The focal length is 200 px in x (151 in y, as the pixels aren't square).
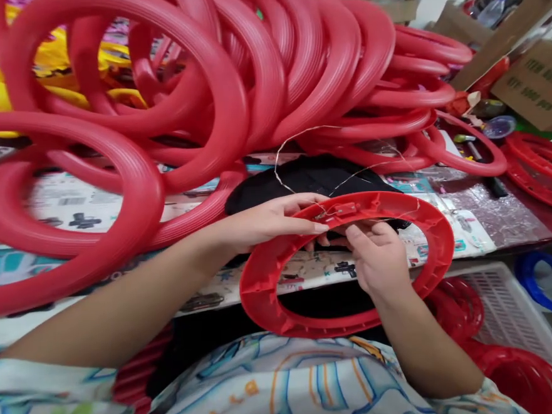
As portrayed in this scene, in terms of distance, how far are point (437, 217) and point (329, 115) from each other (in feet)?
0.77

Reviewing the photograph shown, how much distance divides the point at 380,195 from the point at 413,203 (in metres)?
0.04

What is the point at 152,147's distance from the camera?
37.0 cm

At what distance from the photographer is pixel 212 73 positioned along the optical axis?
0.837ft

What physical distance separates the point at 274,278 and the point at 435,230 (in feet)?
0.72

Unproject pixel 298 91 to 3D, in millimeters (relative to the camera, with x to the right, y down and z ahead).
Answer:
(31, -206, 271)

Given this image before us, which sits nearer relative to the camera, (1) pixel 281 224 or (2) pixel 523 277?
(1) pixel 281 224

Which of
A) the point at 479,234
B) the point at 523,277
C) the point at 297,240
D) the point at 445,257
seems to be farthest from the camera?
the point at 523,277

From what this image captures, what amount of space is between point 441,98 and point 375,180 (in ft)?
0.68

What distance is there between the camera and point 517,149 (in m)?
0.36

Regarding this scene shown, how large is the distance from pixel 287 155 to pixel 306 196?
7.87 inches

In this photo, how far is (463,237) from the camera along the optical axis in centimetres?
29.3

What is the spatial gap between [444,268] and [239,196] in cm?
34.3

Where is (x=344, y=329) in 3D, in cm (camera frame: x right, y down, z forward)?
(9.9, 23.8, 28.1)

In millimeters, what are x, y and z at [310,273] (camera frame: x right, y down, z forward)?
(47, 121, 274)

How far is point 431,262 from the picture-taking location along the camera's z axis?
0.838 ft

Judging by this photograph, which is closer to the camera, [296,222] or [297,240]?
[296,222]

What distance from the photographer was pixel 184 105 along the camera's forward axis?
0.996 feet

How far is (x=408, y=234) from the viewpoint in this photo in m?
0.30

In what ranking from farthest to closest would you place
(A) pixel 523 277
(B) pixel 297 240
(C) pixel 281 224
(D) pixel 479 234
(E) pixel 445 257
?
(A) pixel 523 277, (D) pixel 479 234, (E) pixel 445 257, (B) pixel 297 240, (C) pixel 281 224

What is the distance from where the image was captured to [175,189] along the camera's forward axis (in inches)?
12.50

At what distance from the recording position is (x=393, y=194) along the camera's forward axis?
0.662 feet

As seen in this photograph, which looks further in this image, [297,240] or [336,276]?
[336,276]
